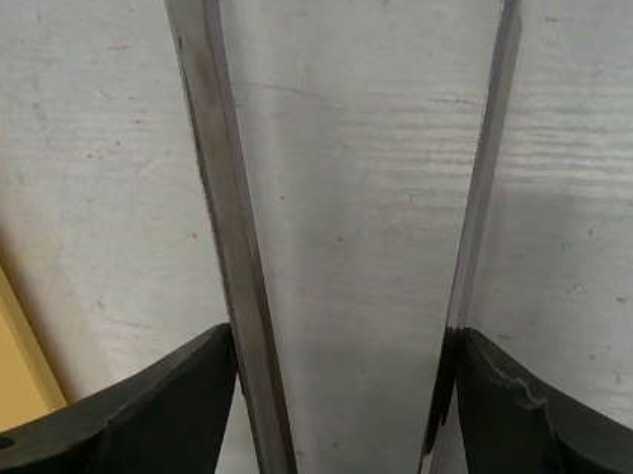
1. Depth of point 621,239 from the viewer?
Approx. 5.3 inches.
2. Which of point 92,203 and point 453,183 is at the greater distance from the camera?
Point 92,203.
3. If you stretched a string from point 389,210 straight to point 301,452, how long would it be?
Approx. 2.8 inches.
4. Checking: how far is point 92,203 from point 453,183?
Approx. 4.2 inches.
